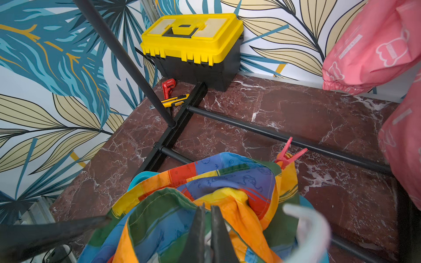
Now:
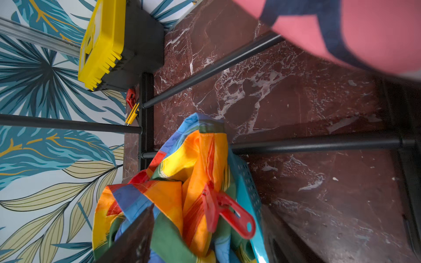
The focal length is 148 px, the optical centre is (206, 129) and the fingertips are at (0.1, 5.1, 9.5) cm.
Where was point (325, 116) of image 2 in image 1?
[359, 233]
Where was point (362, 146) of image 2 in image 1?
out of view
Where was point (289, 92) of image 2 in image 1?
[336, 197]
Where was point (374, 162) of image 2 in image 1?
out of view
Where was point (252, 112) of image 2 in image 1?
[299, 190]
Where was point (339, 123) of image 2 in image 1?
[368, 245]
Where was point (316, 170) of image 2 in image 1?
out of view
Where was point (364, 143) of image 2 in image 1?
out of view
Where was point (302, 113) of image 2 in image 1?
[343, 219]
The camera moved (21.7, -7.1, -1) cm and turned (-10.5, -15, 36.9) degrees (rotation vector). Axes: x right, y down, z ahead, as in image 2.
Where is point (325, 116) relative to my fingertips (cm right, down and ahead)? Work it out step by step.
In image 1: (359, 233)
Lens distortion: small
Without the rotation = (359, 233) rotated by (10.5, 15, -36.9) degrees = (501, 70)
Disparity in x = 501 - 325 = 176 px
Pixels from centre = 501 - 206 = 295 px
Depth = (focal length * move right - pixels from centre * move ahead) / disparity = (148 * 21.7 - 295 * (-1)) / 176 = (3211.6 - (-295)) / 176 = 3506.6 / 176 = 19.9 cm
Right of the camera = (x - centre x) * depth / focal length = (325 - 206) * 19.9 / 148 = 16.0 cm
Down from the camera = (y - centre y) * depth / focal length = (116 - 129) * 19.9 / 148 = -1.7 cm
From the fingertips = (right, down, depth) - fingertips = (16.0, -1.7, 19.9) - (0.1, 5.1, 9.5) = (15.9, -6.8, 10.4) cm
Would the fingertips close on that exact spot? no
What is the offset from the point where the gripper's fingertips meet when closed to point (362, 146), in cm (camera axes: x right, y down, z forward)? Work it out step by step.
In image 1: out of view, so can't triangulate
Depth by eye ≈ 15.7 cm
Right of the camera = (x - centre x) * depth / focal length = (362 - 206) * 15.7 / 148 = 16.5 cm
Down from the camera = (y - centre y) * depth / focal length = (146 - 129) * 15.7 / 148 = 1.8 cm
From the fingertips = (right, down, depth) - fingertips = (16.5, 1.8, 15.7) - (0.1, 5.1, 9.5) = (16.4, -3.3, 6.2) cm
Would the fingertips close on that exact spot? no
